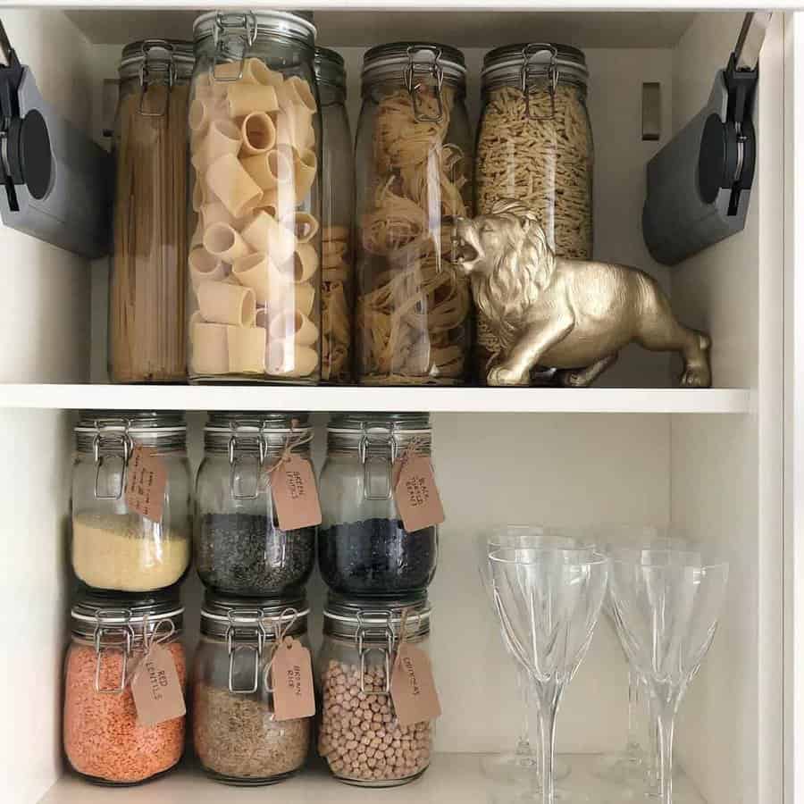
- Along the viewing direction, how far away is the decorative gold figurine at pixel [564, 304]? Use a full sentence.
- Seen from the camera, the decorative gold figurine at pixel [564, 304] lies at a depth of 1.30 m.
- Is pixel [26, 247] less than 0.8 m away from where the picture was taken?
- nope
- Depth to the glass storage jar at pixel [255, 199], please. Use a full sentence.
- The glass storage jar at pixel [255, 199] is at a depth of 1.26 m.
